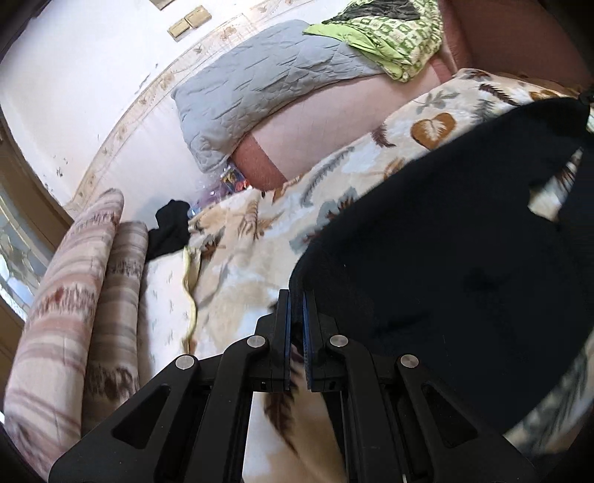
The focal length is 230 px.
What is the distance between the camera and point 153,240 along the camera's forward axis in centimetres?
59.1

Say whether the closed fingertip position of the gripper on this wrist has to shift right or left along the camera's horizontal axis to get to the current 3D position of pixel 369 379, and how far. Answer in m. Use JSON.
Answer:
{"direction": "right", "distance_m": 0.023}

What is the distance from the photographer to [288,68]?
1.588 ft

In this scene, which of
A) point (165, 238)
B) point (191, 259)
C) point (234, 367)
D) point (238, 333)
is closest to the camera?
point (234, 367)

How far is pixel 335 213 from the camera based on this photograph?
37.4cm

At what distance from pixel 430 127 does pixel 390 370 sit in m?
0.513

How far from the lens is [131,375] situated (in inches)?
9.15

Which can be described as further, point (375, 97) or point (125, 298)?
point (375, 97)

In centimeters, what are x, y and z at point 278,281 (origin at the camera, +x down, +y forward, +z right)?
(5.8, 34.0, -2.3)

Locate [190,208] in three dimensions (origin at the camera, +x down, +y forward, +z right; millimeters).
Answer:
(-113, 689, -338)

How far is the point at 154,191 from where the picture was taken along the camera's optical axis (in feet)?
2.819

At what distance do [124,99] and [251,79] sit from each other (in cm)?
62.7

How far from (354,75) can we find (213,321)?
0.674 metres

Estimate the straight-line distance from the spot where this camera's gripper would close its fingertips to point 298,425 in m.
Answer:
0.135

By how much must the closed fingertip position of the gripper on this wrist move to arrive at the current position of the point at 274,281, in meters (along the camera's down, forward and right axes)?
(0.023, 0.212, -0.029)

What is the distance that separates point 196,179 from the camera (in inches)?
33.96

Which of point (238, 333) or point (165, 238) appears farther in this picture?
point (165, 238)

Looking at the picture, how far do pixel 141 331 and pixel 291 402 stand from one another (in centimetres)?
34.4

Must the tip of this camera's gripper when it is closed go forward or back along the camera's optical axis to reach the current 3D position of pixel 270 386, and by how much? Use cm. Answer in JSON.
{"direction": "back", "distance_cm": 6.5}

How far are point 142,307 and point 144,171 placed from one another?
2.265ft

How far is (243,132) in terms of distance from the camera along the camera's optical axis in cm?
58.3

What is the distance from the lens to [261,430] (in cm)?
17.6

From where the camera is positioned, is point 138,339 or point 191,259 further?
point 191,259

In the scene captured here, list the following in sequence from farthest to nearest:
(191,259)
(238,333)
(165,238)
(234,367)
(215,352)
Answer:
1. (165,238)
2. (191,259)
3. (215,352)
4. (238,333)
5. (234,367)

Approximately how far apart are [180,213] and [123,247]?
324mm

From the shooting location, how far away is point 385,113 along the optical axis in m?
0.552

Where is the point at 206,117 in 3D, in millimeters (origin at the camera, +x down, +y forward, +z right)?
(-349, 536, -245)
